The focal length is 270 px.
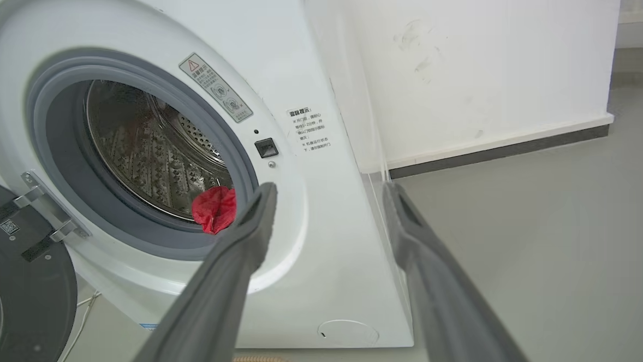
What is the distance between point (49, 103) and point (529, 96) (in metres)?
1.046

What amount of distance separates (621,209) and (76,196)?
1103mm

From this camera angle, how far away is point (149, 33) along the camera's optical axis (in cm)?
25.7

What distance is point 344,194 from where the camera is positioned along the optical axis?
12.44 inches

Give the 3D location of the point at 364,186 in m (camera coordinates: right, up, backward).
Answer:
(0.050, -0.006, -0.313)

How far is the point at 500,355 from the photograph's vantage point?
2.08 inches

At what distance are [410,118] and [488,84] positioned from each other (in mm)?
234

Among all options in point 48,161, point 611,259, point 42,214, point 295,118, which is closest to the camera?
point 295,118

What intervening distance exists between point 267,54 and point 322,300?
38.0 cm

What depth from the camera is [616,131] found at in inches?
30.41

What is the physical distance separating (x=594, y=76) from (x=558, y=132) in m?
0.172

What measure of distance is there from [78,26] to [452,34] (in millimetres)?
772

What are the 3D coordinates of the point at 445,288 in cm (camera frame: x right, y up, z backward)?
(3.2, -2.7, -6.8)

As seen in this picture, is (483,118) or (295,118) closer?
(295,118)

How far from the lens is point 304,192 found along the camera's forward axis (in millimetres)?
324

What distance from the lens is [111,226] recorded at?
45.5 cm

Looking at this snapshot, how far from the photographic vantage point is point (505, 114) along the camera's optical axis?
790mm

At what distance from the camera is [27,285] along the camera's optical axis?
1.333 ft

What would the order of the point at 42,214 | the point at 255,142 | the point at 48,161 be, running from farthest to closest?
the point at 42,214 → the point at 48,161 → the point at 255,142

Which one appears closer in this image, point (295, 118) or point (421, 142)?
point (295, 118)

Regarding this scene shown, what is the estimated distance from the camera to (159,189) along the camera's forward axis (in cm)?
68.0

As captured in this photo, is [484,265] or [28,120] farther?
[484,265]

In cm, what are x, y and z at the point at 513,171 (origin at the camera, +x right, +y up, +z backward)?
(58.7, 2.8, -80.5)
